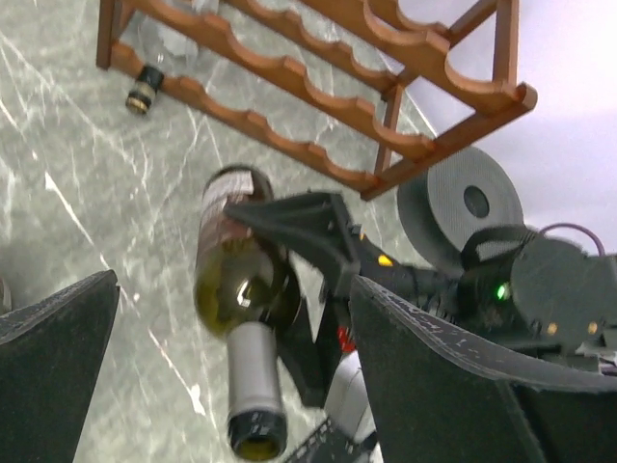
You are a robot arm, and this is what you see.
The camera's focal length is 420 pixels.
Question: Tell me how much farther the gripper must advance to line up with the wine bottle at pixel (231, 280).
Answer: 65 mm along the approach axis.

